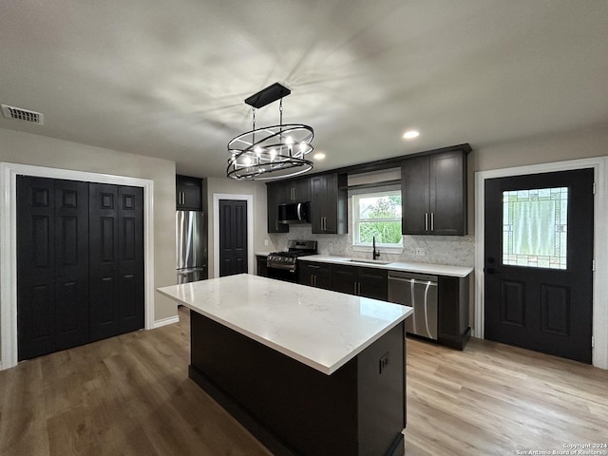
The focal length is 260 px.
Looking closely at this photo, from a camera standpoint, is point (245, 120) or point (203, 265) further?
point (203, 265)

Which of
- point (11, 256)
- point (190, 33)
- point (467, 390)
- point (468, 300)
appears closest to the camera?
point (190, 33)

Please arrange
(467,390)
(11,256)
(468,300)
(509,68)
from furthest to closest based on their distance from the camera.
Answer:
(468,300)
(11,256)
(467,390)
(509,68)

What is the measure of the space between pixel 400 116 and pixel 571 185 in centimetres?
212

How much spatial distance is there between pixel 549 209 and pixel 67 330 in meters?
5.76

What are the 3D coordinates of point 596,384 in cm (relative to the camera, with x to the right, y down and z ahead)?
(268, 144, 240)

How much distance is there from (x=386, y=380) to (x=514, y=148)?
317cm

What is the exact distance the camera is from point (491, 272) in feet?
10.9

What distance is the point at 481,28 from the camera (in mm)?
1320

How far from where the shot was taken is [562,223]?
288 centimetres

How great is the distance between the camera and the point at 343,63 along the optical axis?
5.25 ft

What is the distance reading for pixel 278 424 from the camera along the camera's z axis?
171 centimetres

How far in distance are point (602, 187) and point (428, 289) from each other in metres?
1.99

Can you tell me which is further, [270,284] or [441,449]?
[270,284]

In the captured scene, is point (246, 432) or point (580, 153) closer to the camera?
point (246, 432)

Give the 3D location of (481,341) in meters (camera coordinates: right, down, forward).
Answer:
(2.24, 1.44, 3.31)

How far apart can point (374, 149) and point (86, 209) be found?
3.73 m

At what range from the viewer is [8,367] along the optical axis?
107 inches

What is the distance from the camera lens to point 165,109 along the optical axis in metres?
2.24

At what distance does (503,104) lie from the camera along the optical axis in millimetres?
2148

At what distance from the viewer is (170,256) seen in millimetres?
4008

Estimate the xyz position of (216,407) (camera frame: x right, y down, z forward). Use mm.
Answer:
(-721, 1469, 2145)

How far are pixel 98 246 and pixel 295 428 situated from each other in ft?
10.7
